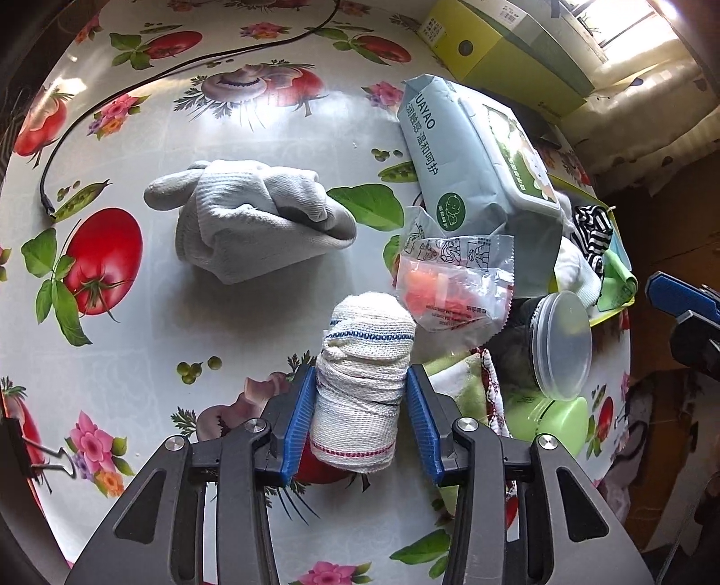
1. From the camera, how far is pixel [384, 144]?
7.3 inches.
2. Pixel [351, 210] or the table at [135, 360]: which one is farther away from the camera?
Pixel [351, 210].
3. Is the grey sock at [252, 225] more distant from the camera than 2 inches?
Yes.
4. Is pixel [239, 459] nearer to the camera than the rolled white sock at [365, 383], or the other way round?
Pixel [239, 459].
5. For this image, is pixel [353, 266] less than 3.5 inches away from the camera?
No.
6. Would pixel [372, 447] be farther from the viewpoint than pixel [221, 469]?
Yes.
